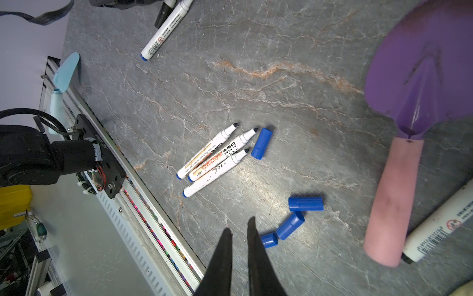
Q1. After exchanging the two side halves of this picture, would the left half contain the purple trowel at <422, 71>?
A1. yes

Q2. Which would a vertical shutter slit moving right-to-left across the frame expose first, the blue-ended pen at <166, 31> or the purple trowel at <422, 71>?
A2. the purple trowel

